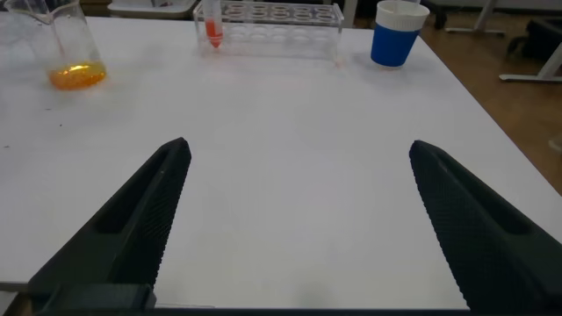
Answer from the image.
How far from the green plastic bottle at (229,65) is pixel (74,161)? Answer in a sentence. I can't tell, because I don't see any green plastic bottle.
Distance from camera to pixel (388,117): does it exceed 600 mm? no
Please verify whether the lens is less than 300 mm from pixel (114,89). no
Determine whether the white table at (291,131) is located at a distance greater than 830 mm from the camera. no
